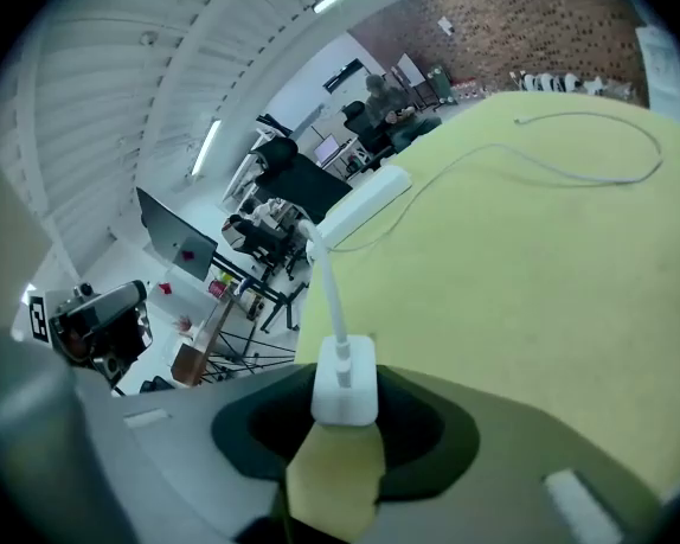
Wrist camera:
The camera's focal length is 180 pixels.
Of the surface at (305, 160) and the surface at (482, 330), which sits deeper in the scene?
the surface at (305, 160)
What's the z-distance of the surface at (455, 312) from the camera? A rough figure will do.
113 mm
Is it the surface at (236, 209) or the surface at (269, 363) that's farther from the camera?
the surface at (236, 209)
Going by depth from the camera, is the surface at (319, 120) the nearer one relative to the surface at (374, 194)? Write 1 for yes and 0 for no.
0
